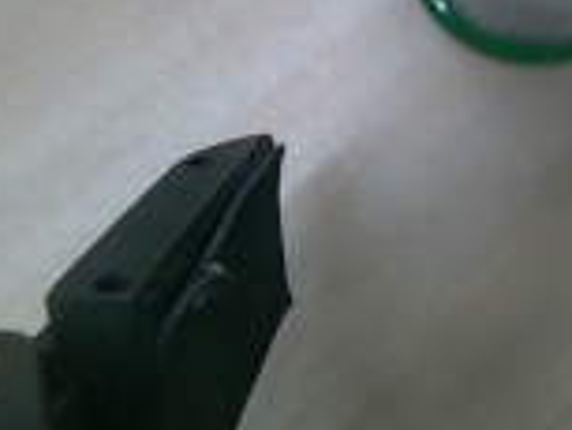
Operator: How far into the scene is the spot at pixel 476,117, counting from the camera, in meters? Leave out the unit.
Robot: 0.117
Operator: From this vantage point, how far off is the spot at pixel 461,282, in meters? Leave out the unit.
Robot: 0.118
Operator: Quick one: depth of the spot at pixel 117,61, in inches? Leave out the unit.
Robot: 4.9
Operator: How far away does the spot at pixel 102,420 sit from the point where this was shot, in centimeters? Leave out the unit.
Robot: 7.3
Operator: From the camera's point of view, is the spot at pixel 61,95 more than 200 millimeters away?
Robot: no
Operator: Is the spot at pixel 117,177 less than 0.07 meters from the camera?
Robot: no
